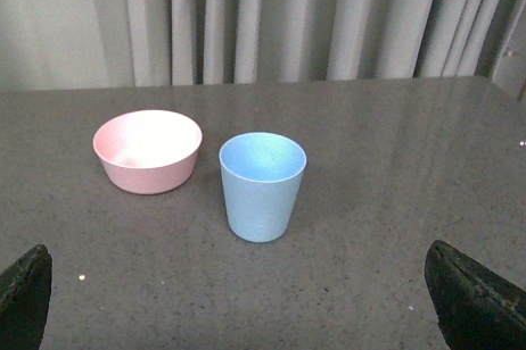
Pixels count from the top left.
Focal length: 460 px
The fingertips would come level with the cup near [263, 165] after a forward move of 0.307 metres.
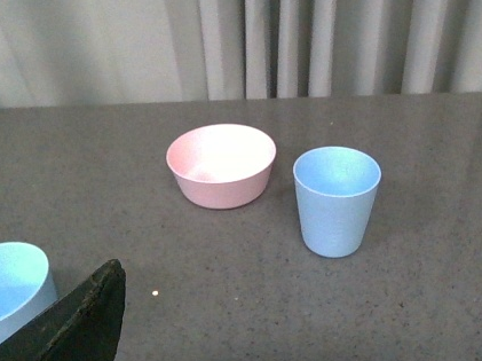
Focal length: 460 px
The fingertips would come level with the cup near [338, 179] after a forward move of 0.307 metres.
